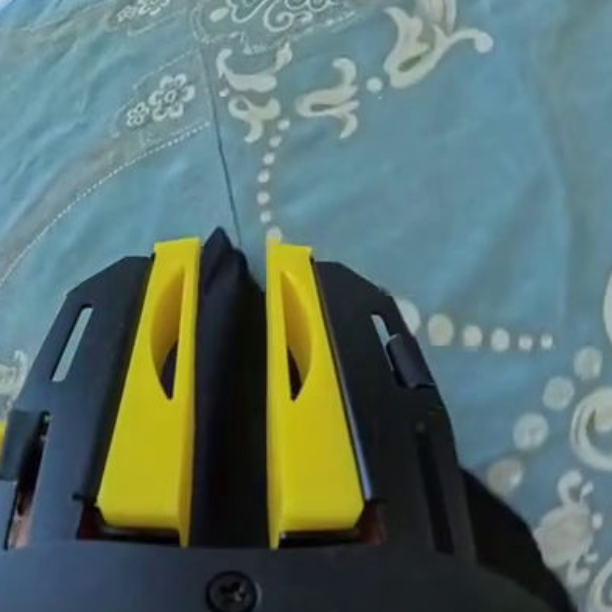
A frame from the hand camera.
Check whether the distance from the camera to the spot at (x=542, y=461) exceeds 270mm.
No.
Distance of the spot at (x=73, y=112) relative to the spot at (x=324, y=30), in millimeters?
About 226mm.
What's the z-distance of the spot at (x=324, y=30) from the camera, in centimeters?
About 28.3cm.
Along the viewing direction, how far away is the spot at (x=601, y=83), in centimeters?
About 23.4cm.
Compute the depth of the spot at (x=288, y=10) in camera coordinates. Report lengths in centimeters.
About 29.2cm.
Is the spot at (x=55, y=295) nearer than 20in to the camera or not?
Yes.
